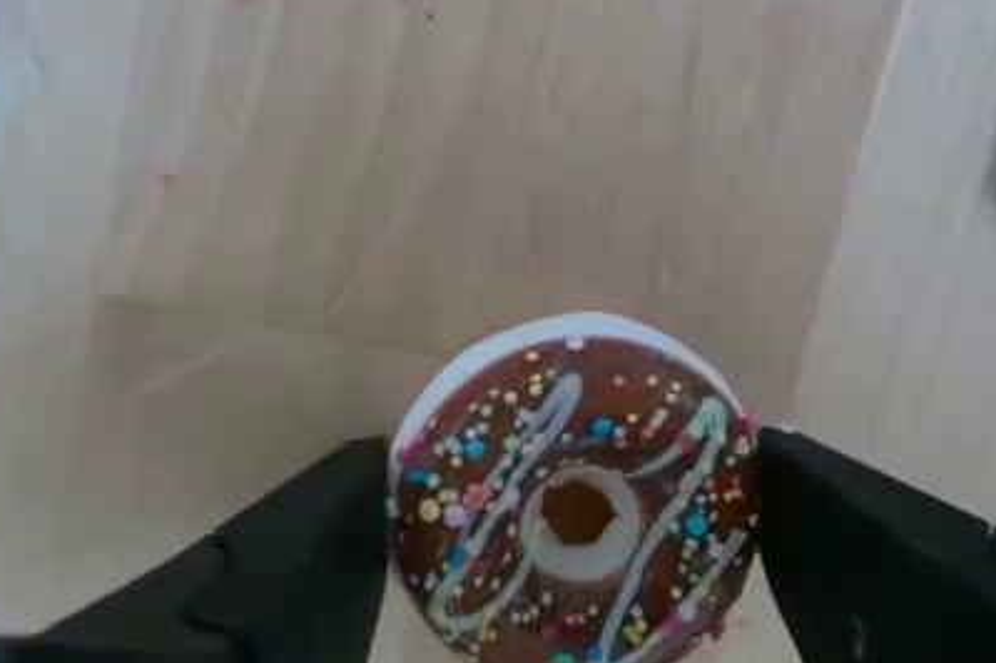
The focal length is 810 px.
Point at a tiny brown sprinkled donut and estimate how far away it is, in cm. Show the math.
Pixel: (576, 534)
Edges: (389, 503), (758, 503)
Size in the image = 758 − 389 = 369 px
Physical size ≈ 4.3 cm
Depth = focal length × physical size ÷ size in the image = 810 × 4.3 ÷ 369 = 9.4 cm
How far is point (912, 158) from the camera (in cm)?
12.7
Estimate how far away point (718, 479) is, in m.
0.093
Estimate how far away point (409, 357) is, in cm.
12.4
